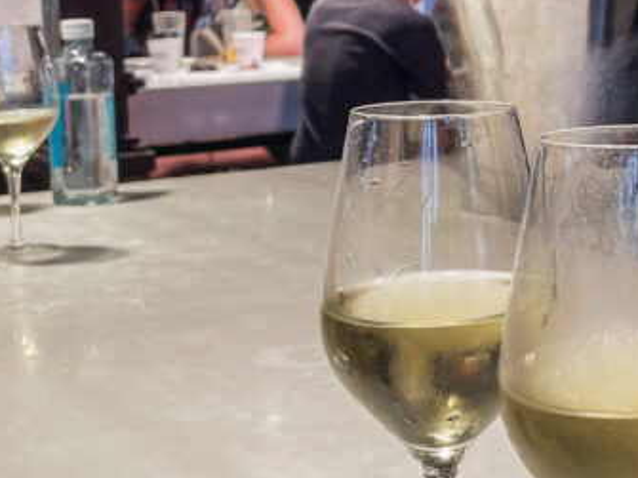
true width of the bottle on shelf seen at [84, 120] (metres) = 0.07
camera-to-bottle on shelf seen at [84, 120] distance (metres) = 2.23
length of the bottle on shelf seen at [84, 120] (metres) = 0.21
